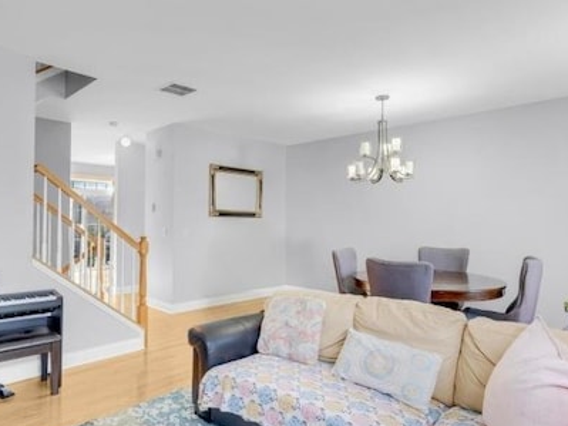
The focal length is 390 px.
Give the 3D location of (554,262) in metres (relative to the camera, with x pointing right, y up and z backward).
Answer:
(2.71, -0.51, -4.18)

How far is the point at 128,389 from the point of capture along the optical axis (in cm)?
280

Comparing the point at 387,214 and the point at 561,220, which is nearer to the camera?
the point at 561,220

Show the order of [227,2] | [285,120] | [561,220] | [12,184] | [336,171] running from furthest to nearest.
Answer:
[336,171] > [285,120] > [561,220] > [12,184] > [227,2]

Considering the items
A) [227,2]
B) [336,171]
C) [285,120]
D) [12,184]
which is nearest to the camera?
[227,2]

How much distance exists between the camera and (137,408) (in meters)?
2.50

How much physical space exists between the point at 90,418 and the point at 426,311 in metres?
2.15

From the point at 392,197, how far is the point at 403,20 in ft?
10.2

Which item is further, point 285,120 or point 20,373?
point 285,120

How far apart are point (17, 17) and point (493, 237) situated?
4804 mm

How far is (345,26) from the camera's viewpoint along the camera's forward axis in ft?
8.53

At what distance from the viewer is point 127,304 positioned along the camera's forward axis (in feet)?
16.6

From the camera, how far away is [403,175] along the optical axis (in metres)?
4.08

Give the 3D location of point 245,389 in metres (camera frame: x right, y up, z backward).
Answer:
(-0.21, -0.93, -2.03)

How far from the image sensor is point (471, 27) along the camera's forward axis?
2.65 m

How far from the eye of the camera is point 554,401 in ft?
4.35

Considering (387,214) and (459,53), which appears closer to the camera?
(459,53)

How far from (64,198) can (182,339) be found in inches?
95.6

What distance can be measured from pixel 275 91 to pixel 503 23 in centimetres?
191

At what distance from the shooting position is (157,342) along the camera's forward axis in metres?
3.90

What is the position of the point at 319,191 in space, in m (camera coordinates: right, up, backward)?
(0.53, 0.33, -6.18)

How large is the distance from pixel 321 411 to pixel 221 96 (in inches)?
123

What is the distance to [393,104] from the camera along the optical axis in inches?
171
